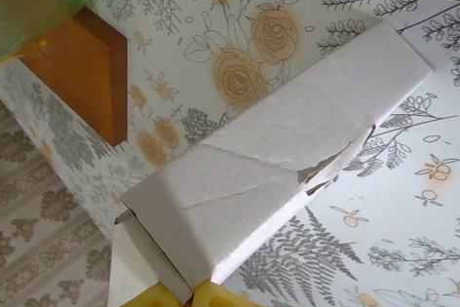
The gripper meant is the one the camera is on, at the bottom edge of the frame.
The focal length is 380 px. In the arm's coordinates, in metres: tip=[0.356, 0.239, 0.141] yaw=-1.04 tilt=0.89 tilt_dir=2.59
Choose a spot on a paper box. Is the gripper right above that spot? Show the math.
Paper box: at (210, 207)
Spot straight below the gripper: (241, 254)
Offset right in the image ~ -0.012 m
Offset up in the image ~ 0.009 m
Image right, in the arm's axes = (cos(yaw), sin(yaw)) = (cos(-1.04), sin(-1.04)) = (0.506, -0.862)
Image up, in the arm's axes = (-sin(yaw), cos(yaw)) = (0.862, 0.506)
Move = offset right * image right + offset up * image up = -0.012 * (0.506, -0.862) + 0.009 * (0.862, 0.506) = (0.002, 0.015) m
New position = tip + move = (0.356, 0.239) + (0.002, 0.015) = (0.358, 0.254) m
Distance to move = sqrt(0.002**2 + 0.015**2) = 0.015 m
Lined up (within 0.02 m)? 0.015 < 0.02, so yes
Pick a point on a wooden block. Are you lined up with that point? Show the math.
Wooden block: at (80, 63)
Spot straight below the gripper: (241, 254)
Offset right in the image ~ -0.235 m
Offset up in the image ~ -0.081 m (measured parallel to the ground, though from here the point appears above the landing spot)
Image right, in the arm's axes = (cos(yaw), sin(yaw)) = (cos(-1.04), sin(-1.04)) = (0.506, -0.862)
Image up, in the arm's axes = (-sin(yaw), cos(yaw)) = (0.862, 0.506)
Move = offset right * image right + offset up * image up = -0.235 * (0.506, -0.862) + (-0.081) * (0.862, 0.506) = (-0.189, 0.162) m
New position = tip + move = (0.356, 0.239) + (-0.189, 0.162) = (0.167, 0.401) m
Distance to move = sqrt((-0.189)**2 + 0.162**2) = 0.249 m
Lined up (within 0.02 m)? 0.249 >= 0.02, so no
